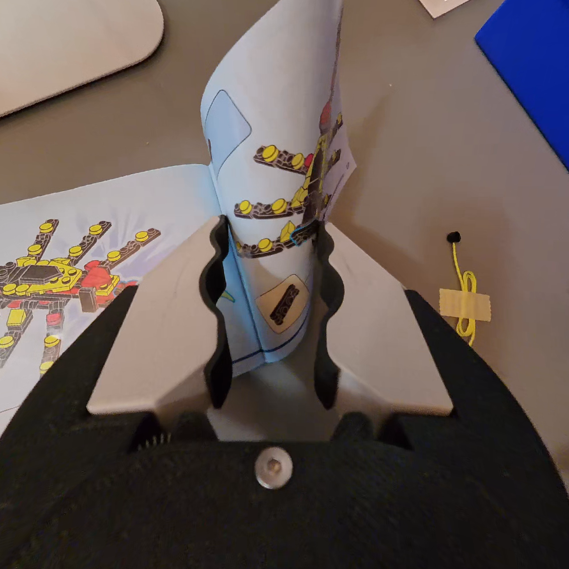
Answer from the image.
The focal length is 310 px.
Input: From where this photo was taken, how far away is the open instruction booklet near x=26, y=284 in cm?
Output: ~13.8 cm
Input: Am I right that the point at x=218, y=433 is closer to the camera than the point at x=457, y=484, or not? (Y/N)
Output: N
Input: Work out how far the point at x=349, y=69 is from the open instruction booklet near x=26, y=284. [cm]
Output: ~21.1 cm
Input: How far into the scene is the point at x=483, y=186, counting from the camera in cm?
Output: ~20.1 cm
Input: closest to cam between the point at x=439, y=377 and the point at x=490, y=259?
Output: The point at x=439, y=377
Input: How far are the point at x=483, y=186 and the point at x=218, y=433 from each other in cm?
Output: ~21.3 cm
